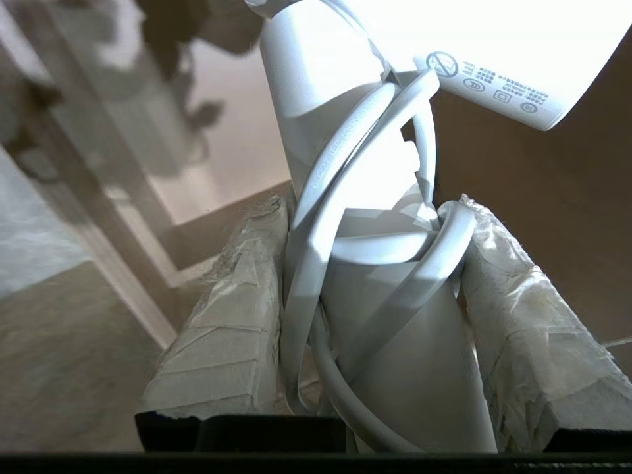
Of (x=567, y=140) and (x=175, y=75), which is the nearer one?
(x=567, y=140)

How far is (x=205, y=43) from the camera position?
499 mm

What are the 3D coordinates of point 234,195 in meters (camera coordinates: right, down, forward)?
(-0.116, -0.058, 0.609)

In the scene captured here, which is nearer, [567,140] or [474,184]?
[567,140]

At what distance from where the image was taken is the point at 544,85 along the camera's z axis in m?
0.104

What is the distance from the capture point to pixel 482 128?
1.079 ft

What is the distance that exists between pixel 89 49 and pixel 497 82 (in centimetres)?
48.9

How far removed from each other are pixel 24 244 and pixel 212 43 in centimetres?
60.8

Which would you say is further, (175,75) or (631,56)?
(175,75)

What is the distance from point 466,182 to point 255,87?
0.297 metres

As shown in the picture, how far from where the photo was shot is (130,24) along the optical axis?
1.536 feet

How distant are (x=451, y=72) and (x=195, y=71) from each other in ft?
1.536

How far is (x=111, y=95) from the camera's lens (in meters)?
0.495

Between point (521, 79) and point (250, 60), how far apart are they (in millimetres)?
471

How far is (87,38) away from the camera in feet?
1.512

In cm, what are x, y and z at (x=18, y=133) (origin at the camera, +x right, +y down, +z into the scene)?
(-25.1, -8.7, 36.8)

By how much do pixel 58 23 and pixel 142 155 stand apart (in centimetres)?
15.8

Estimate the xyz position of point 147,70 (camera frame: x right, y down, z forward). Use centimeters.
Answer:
(-19.3, -19.1, 49.6)

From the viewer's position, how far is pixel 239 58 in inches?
20.36

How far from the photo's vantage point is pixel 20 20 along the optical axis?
0.415m

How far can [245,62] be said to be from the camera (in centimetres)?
52.1
